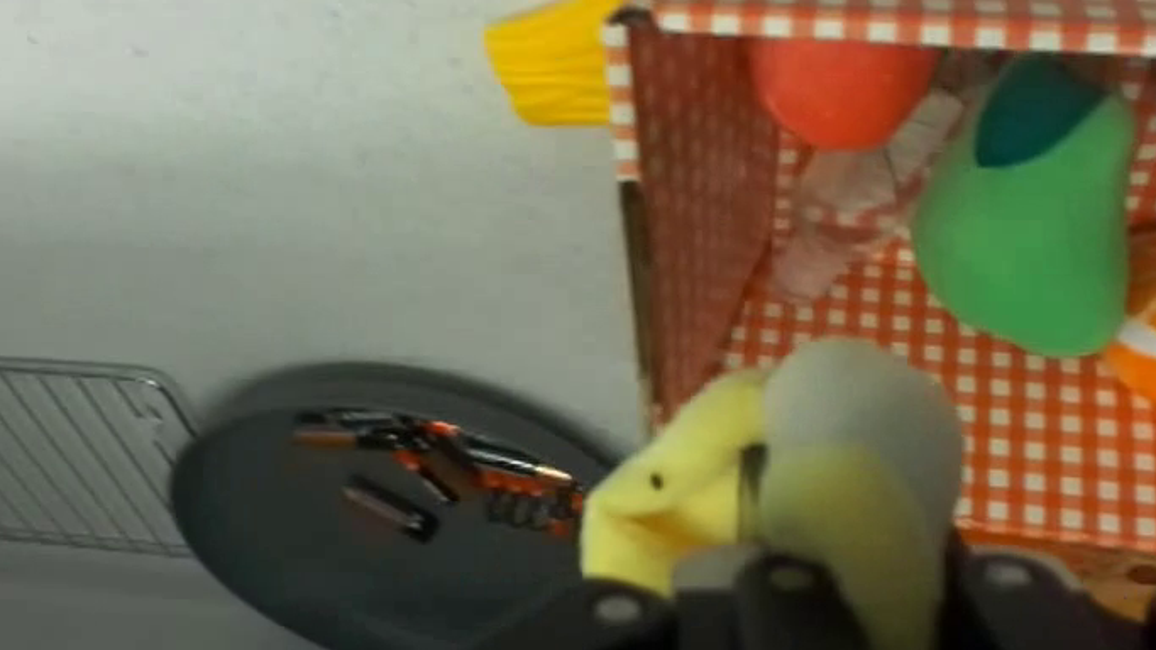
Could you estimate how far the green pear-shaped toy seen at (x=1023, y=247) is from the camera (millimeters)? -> 323 mm.
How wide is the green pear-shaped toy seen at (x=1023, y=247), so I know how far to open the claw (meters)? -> 0.054 m.
